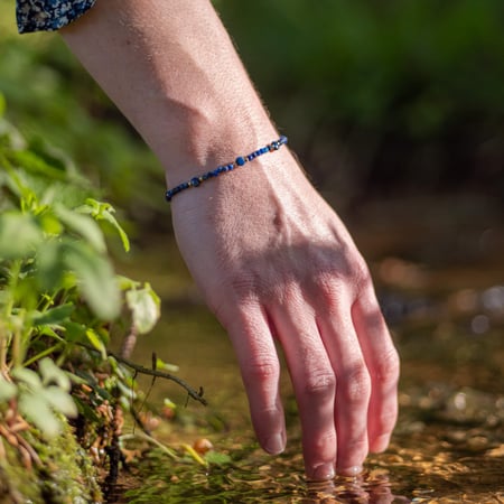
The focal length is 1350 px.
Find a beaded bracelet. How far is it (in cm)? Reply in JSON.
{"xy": [225, 167], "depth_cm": 63.9}
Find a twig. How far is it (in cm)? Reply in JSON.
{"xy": [154, 373], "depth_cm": 64.0}
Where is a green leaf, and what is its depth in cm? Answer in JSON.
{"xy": [94, 280], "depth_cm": 50.1}
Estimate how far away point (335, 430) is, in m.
0.640
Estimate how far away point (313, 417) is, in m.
0.626
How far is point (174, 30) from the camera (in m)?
0.644
